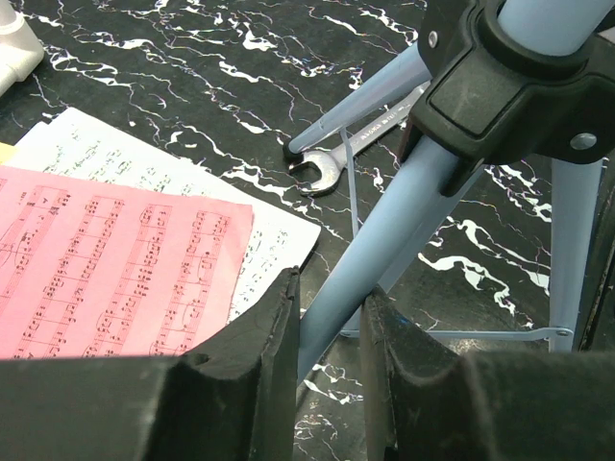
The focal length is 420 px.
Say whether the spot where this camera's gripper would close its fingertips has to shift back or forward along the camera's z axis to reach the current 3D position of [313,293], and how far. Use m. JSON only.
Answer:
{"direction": "forward", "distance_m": 0.203}

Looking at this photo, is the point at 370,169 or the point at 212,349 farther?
the point at 370,169

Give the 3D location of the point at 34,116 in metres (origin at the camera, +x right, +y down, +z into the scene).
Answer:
(-0.276, -0.115, 0.439)

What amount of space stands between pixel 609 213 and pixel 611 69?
1.252 ft

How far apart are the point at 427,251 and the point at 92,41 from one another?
1.451 ft

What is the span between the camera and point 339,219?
0.386 m

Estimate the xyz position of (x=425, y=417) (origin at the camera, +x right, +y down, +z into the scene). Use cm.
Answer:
(1.4, 2.2, 4.7)

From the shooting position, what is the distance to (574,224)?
153 millimetres

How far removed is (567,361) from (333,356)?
30.8 cm

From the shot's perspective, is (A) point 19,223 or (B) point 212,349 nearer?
(B) point 212,349

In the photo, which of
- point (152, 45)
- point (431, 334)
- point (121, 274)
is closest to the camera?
point (431, 334)

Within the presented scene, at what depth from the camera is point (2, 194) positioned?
15.36 inches

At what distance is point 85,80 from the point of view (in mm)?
464

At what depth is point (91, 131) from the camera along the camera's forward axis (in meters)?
0.425

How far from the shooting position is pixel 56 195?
39.1 cm

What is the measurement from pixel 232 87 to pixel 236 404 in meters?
0.451

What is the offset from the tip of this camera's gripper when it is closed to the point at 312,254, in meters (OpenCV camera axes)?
(-0.003, 0.002, 0.220)

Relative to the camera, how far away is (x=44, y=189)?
0.394 m

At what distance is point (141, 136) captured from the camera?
428 millimetres

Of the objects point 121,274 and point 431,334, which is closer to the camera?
point 431,334

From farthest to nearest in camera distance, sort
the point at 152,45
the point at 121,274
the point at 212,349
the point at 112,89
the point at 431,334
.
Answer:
the point at 152,45 > the point at 112,89 > the point at 121,274 > the point at 431,334 > the point at 212,349

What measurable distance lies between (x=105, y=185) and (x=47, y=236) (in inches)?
2.54

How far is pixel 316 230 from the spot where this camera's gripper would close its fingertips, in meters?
0.221

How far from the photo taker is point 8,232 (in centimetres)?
37.3

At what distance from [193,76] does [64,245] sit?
0.225 m

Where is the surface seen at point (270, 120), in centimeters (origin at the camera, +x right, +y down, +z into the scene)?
(-3.8, -11.5, 44.1)

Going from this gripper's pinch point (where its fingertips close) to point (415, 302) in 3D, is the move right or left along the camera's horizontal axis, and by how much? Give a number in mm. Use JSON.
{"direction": "right", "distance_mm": 84}
